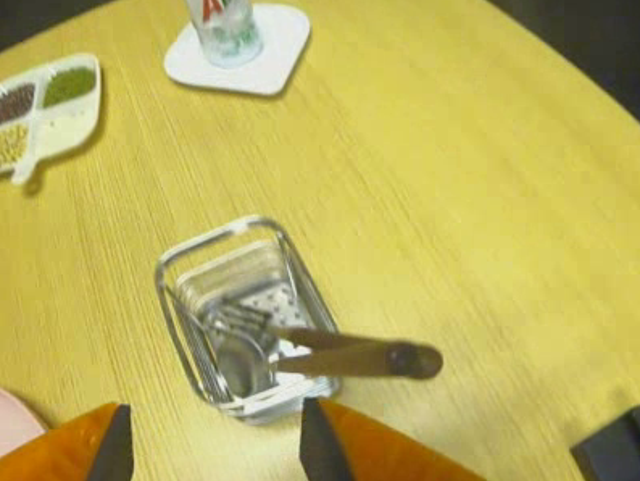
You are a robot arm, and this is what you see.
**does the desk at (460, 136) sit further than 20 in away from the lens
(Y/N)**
N

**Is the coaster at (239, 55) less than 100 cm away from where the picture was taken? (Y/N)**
Y

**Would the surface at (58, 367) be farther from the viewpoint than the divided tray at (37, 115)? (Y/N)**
N

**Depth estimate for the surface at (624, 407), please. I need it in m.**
0.281

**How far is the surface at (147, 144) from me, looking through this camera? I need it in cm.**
46.6

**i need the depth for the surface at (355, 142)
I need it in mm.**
433

